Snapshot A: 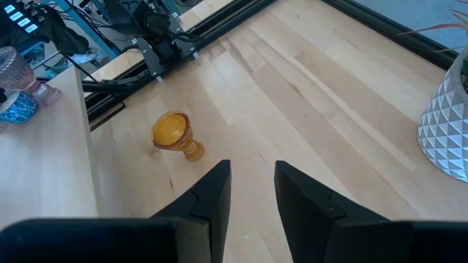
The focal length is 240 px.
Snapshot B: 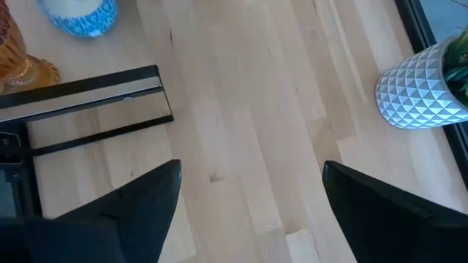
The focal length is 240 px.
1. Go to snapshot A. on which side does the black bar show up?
Right.
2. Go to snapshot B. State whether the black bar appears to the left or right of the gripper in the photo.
Left.
